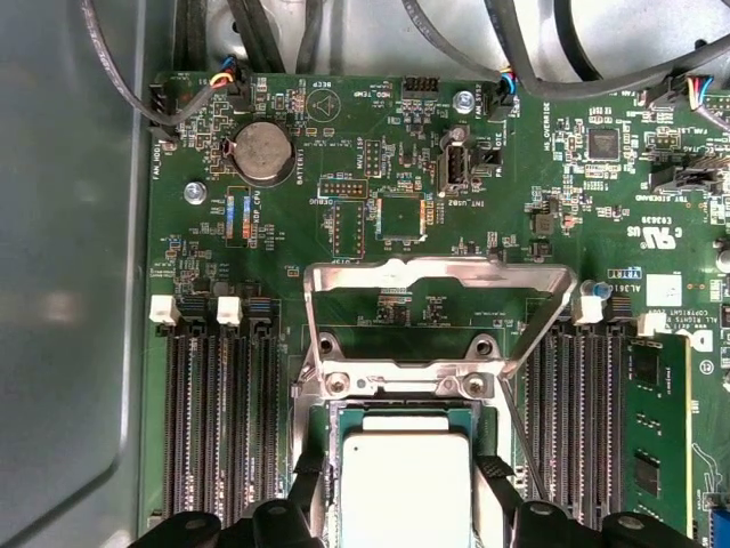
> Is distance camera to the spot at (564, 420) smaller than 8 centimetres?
no
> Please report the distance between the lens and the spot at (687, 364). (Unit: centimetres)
12.7 centimetres
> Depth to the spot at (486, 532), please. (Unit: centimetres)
12.5 centimetres
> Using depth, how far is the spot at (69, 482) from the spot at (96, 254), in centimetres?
6.3 centimetres
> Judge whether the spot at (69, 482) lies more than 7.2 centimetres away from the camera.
yes
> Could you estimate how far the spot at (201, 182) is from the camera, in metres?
0.158 metres
